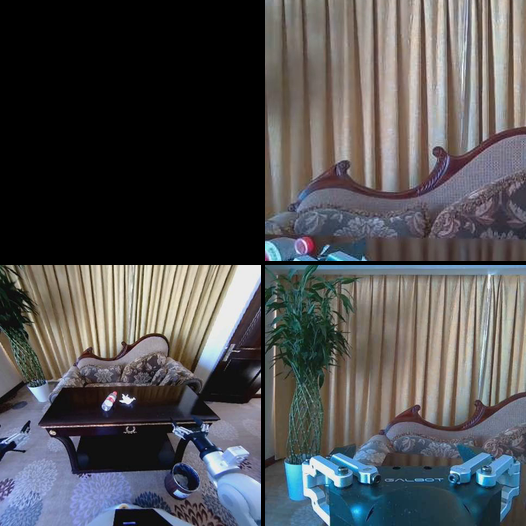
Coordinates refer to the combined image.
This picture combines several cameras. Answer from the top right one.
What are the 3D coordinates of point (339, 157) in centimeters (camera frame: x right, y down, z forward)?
(-41.2, 20.6, 262.7)

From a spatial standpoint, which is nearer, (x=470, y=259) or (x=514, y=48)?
(x=470, y=259)

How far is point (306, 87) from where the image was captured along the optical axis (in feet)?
8.816

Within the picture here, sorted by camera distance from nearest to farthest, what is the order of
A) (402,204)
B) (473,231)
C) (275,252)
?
(275,252) < (473,231) < (402,204)

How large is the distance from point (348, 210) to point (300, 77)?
49.78 inches

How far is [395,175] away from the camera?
253.4 cm

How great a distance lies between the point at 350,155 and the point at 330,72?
0.627 meters

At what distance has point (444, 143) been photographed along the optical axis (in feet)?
8.055

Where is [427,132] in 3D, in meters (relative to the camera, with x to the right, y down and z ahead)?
(0.237, 0.019, 2.514)

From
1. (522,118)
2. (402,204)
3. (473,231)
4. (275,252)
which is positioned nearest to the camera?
(275,252)

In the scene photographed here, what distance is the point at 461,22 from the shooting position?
2.469 meters

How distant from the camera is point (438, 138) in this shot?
2.469 m

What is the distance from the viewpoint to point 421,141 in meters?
2.522

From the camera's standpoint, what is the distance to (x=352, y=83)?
8.595 ft

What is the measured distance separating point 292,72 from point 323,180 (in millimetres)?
1010

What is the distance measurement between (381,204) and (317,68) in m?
1.244

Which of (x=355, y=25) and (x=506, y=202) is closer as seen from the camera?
(x=506, y=202)

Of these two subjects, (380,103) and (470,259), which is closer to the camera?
(470,259)

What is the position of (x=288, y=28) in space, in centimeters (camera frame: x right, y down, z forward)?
(-77.9, -74.2, 270.8)

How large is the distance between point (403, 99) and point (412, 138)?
287 mm

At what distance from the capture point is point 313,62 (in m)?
2.677

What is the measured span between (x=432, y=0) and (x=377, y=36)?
0.468 meters

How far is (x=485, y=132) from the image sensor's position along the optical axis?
8.012ft
